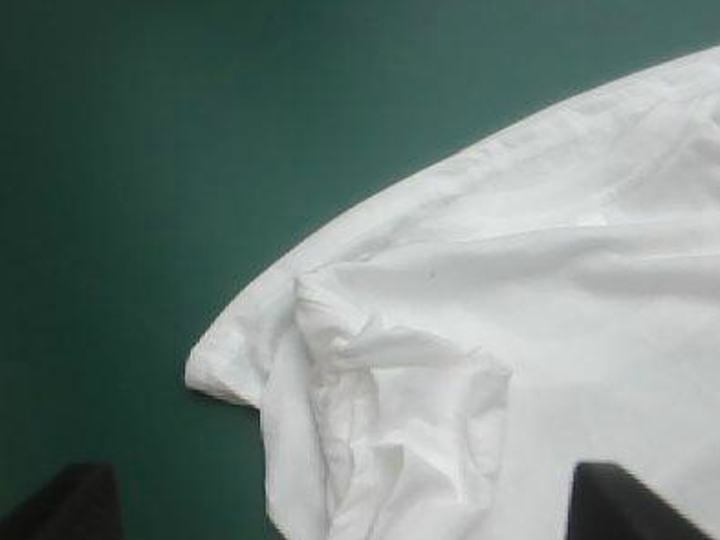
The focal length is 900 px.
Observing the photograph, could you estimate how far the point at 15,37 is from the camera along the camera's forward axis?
52.8cm

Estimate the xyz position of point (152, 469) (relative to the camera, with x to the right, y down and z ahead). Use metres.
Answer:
(-0.098, 0.094, 0.424)

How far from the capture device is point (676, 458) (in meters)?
0.41

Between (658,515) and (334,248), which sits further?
(334,248)

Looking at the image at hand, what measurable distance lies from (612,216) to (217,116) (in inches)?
8.58

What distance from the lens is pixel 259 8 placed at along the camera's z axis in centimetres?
52.8

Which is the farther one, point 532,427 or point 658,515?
point 532,427

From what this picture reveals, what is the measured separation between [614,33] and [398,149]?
0.14 m

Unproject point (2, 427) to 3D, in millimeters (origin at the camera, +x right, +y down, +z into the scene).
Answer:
(-173, 76, 436)

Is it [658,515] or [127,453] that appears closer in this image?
[658,515]

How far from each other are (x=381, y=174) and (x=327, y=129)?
4.2cm

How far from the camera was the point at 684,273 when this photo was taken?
17.48 inches

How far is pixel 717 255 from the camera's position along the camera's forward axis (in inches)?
17.59

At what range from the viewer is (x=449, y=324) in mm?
437

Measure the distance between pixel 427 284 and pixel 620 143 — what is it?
129 mm

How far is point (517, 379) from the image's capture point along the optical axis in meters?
0.43

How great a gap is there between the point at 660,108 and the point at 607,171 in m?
0.05

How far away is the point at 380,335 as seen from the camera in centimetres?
40.7

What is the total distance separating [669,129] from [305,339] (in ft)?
0.72

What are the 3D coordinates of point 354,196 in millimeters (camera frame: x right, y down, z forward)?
(-3, -39, 476)

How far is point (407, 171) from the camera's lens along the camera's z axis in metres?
0.48
